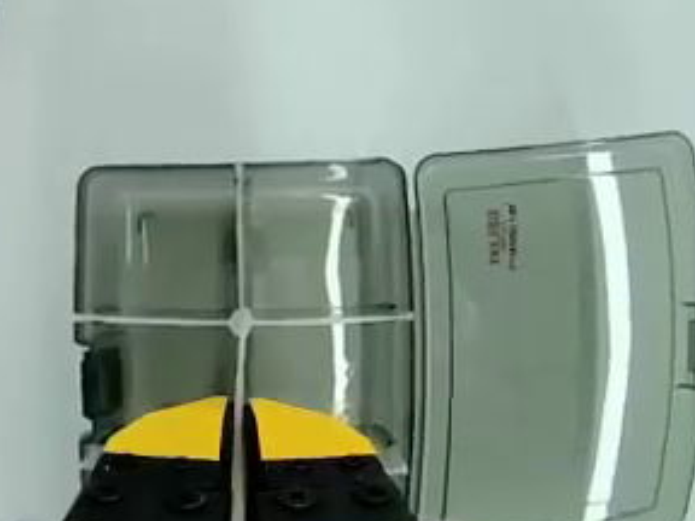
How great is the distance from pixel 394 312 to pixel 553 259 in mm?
62

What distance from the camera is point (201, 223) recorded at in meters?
0.184

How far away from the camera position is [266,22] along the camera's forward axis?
21.5cm

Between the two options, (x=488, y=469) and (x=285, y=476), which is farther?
(x=488, y=469)

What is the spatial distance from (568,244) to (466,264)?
4.0 centimetres

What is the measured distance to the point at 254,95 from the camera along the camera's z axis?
8.36 inches

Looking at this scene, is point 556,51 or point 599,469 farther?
point 556,51

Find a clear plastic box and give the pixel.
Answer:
[160, 278]

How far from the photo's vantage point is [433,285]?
17.7 centimetres

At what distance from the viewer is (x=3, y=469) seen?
186mm

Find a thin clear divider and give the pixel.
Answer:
(240, 365)

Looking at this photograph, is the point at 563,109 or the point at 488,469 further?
the point at 563,109

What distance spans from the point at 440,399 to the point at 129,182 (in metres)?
0.134

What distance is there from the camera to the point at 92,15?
0.202 m

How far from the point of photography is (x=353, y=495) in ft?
0.263

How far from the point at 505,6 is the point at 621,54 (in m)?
0.080

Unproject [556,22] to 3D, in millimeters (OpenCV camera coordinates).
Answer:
(123, -121, 243)

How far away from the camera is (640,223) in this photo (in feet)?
0.563

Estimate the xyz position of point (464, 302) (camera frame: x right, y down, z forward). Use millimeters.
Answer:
(42, 16, 178)
